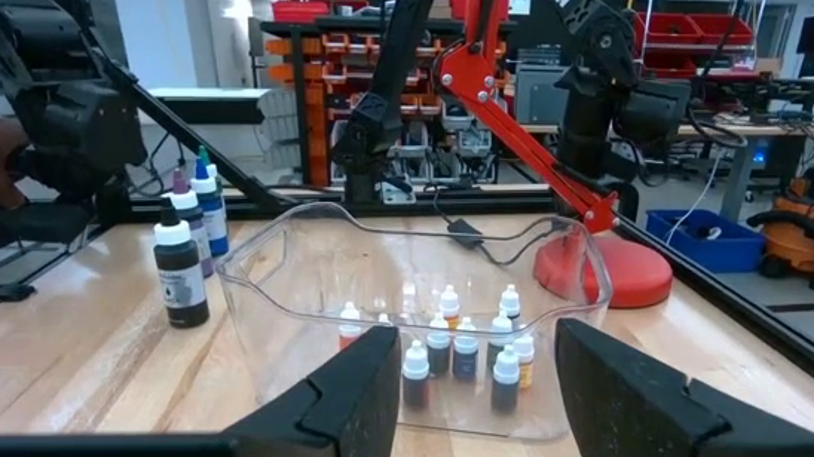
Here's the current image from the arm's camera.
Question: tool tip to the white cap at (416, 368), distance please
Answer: 20.1 cm

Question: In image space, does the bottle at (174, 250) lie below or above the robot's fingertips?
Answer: above

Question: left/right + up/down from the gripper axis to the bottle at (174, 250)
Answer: left: 23.8 cm, down: 8.7 cm

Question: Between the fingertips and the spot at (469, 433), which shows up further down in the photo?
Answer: the spot at (469, 433)

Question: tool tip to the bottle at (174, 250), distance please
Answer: 38.9 cm

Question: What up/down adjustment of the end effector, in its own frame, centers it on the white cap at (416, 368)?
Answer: down: 11.8 cm

